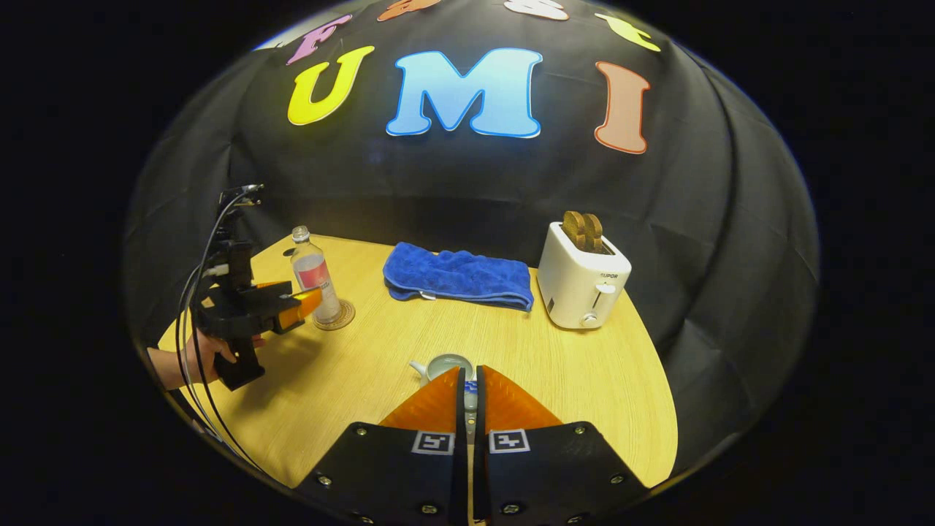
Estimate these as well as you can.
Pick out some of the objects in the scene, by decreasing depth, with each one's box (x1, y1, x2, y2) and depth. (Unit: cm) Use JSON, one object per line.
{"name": "blue towel", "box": [383, 243, 533, 312], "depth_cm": 50.2}
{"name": "round brown coaster", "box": [313, 300, 356, 330], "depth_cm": 41.3}
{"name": "white toaster", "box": [538, 222, 631, 329], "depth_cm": 36.2}
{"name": "clear plastic bottle", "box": [290, 226, 341, 324], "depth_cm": 30.9}

